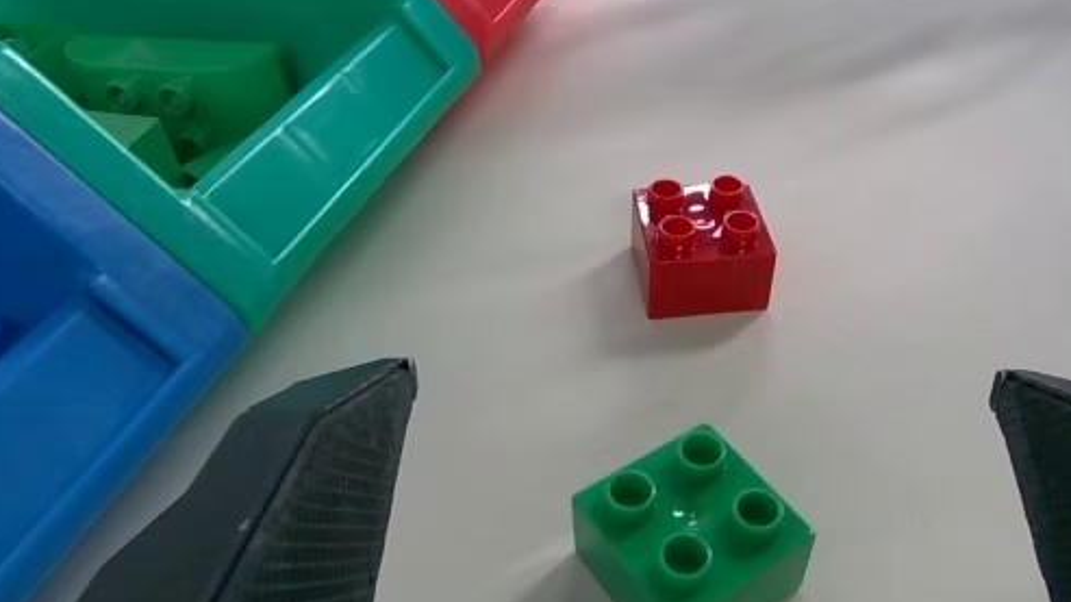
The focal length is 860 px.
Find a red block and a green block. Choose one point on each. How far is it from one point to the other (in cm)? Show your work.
Red block: pixel (702, 244), depth: about 21.2 cm
Green block: pixel (694, 542), depth: about 14.5 cm
Gap in the image plane: about 5.8 cm
Depth gap = 21.2 - 14.5 = 6.7 cm
Straight-line distance = sqrt(gap in the image plane^2 + depth gap^2) = sqrt(5.8^2 + 6.7^2) = 8.9 cm
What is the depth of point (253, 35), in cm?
25.6
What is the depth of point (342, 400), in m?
0.081
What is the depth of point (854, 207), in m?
0.243
